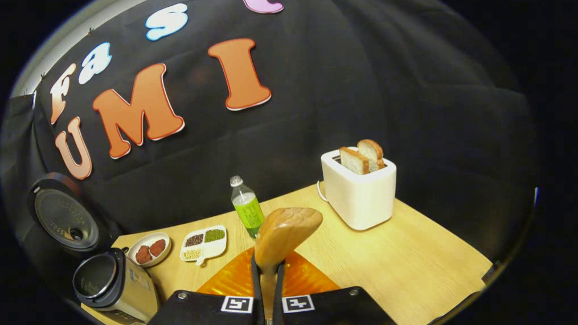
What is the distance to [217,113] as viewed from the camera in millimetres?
563

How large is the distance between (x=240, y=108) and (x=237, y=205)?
0.365m

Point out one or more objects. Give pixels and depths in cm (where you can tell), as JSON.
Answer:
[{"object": "green bottle", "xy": [247, 207], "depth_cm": 43.4}, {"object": "wooden table", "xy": [412, 252]}, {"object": "small plate", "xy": [150, 250], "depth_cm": 43.1}, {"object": "wooden spoon", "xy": [286, 233], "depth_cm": 8.9}, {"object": "rice cooker", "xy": [111, 287]}, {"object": "white toaster", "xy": [359, 187], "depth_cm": 35.1}]

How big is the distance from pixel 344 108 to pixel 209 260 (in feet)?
2.455

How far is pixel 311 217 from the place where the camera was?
0.306 feet

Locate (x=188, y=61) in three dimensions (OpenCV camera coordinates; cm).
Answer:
(-33.4, -41.1, 47.6)

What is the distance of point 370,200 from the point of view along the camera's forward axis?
1.183 feet

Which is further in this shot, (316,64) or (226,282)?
(316,64)

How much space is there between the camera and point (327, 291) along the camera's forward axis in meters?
0.073

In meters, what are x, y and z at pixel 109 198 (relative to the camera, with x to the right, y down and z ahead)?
(-0.821, 0.188, 0.520)

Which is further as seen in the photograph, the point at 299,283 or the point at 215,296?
the point at 299,283

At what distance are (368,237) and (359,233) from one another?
0.030 meters

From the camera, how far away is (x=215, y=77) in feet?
1.719

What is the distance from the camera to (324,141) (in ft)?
2.266

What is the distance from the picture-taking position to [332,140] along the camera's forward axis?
2.286ft

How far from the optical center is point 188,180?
597 mm

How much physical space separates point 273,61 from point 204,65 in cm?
24.3

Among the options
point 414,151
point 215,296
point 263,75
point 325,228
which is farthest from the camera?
point 414,151
